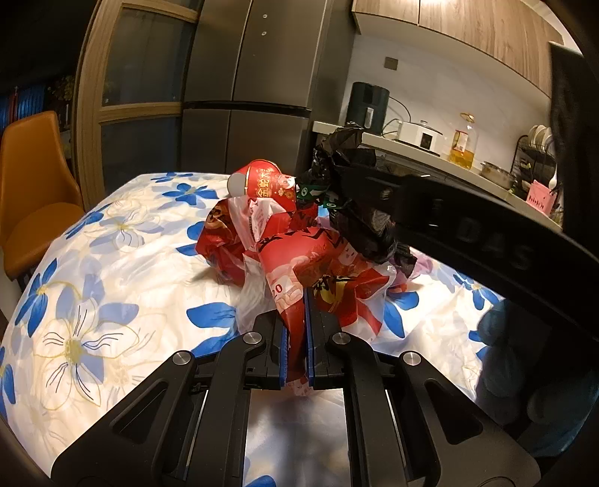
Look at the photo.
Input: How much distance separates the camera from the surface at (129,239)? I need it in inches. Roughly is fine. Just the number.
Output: 8
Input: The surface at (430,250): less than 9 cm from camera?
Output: yes
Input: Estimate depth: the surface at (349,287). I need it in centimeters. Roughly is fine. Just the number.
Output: 13
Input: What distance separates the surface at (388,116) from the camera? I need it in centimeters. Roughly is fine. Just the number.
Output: 123
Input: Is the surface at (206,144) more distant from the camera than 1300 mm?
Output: no
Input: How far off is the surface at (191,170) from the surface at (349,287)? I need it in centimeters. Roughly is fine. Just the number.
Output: 124
